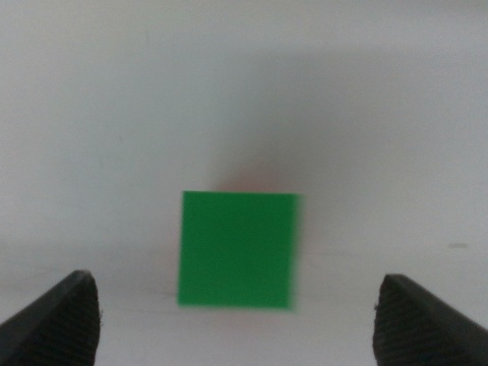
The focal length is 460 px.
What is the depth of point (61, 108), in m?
0.319
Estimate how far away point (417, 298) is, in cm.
10.1
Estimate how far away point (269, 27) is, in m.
0.314
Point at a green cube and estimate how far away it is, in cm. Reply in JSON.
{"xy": [238, 230], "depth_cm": 21.0}
